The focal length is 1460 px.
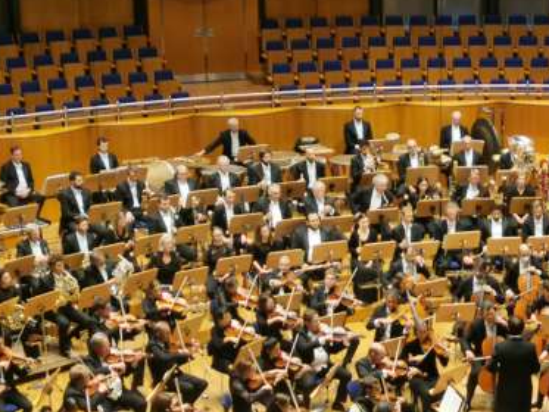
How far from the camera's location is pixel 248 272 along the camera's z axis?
1839 cm

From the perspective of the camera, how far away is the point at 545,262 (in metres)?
19.0

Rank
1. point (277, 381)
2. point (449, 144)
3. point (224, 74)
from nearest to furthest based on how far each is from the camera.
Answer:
point (277, 381) → point (449, 144) → point (224, 74)

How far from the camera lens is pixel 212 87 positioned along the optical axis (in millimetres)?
27591

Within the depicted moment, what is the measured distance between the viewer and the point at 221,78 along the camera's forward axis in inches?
1118

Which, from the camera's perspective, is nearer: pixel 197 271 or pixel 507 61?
pixel 197 271

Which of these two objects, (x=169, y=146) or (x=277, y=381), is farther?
(x=169, y=146)

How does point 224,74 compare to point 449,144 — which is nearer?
point 449,144

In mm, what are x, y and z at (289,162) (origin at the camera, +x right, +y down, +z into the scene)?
(225, -660, 22191)

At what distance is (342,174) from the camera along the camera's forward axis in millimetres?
23009

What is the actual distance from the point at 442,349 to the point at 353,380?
1.42m

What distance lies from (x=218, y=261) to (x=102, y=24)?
11.2 m

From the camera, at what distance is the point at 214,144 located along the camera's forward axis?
22.6 metres

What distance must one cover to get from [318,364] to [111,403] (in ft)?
7.53

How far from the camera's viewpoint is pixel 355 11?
2993 centimetres

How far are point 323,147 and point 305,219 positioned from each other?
3.60m

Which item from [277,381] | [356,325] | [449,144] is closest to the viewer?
[277,381]

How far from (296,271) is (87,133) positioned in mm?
6250

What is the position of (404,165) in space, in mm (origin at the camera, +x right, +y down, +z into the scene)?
(1949, -611, 21872)

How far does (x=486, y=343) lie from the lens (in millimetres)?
16211

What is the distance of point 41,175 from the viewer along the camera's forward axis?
22.7 meters

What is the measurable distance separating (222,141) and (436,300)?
572cm

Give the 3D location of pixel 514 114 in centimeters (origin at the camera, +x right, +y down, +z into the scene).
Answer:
(413, -159, 2494)
